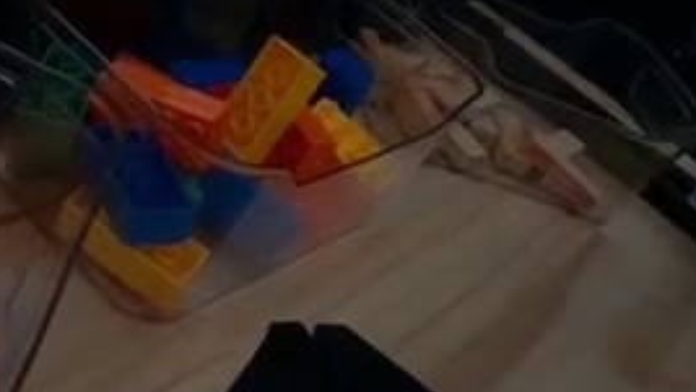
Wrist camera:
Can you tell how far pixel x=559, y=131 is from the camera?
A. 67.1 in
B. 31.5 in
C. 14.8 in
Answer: B
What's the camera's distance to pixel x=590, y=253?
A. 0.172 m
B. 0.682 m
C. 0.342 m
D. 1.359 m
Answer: B
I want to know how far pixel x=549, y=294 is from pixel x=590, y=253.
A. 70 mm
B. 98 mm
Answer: B
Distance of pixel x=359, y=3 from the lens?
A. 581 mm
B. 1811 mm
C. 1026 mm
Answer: A
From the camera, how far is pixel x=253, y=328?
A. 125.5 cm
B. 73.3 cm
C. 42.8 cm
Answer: C
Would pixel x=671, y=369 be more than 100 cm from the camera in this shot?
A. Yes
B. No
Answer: B
